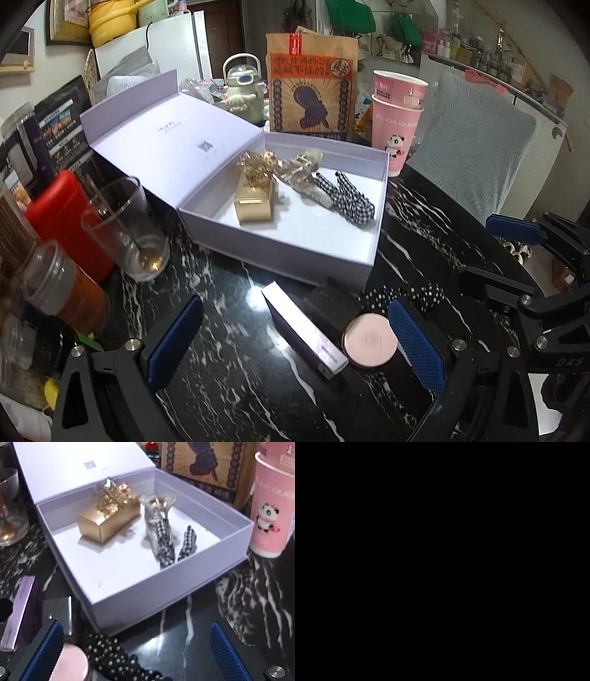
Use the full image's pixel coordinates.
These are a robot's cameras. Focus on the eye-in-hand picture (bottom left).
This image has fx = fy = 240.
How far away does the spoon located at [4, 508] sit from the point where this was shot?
It's roughly 31.0 centimetres from the lens.
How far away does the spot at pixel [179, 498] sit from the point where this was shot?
It's roughly 39.1 centimetres from the lens.
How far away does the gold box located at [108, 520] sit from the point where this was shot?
It's roughly 33.4 centimetres from the lens.
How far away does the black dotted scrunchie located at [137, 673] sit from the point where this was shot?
It's roughly 18.4 centimetres from the lens.
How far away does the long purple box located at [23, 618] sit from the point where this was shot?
It's roughly 19.6 centimetres from the lens.
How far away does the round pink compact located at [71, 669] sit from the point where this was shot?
It's roughly 18.8 centimetres from the lens.
